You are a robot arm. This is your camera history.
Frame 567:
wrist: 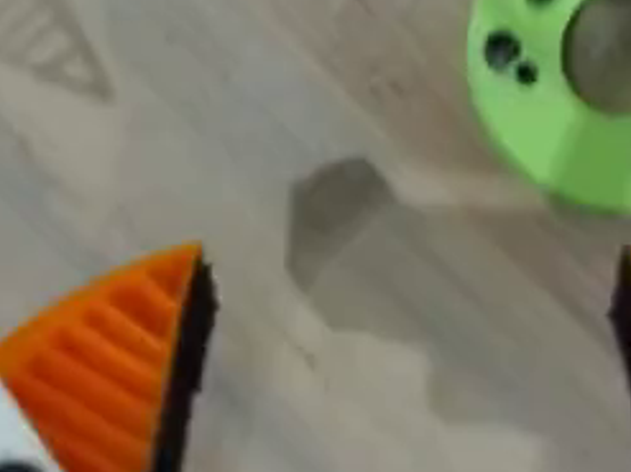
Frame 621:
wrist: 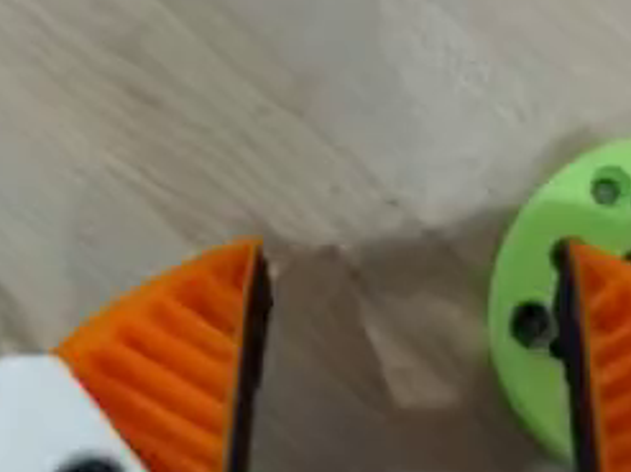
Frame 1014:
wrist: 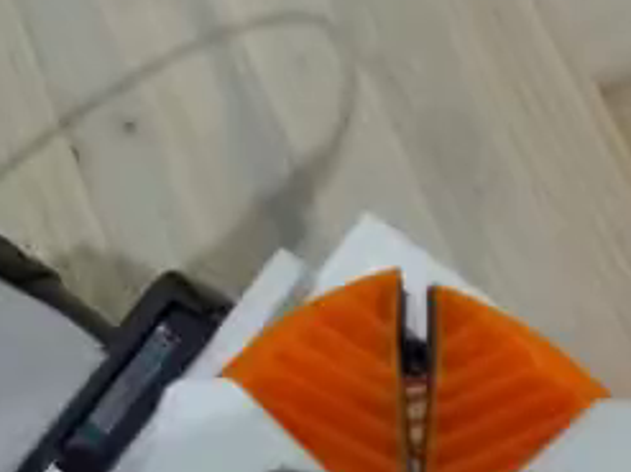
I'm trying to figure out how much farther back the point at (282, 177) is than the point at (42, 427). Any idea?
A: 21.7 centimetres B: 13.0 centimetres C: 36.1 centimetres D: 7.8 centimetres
A
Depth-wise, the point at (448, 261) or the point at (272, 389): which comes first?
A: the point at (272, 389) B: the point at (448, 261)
A
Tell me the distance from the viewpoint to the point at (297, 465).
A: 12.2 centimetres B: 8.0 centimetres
A
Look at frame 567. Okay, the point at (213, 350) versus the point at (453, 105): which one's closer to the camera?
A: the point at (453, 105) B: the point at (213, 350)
A
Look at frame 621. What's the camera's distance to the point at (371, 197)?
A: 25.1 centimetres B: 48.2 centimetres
A
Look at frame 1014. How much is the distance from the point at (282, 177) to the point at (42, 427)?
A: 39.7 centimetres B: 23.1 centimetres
B
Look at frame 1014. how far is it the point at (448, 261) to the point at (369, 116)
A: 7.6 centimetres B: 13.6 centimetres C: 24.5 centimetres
A
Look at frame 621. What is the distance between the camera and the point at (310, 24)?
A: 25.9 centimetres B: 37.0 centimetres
A
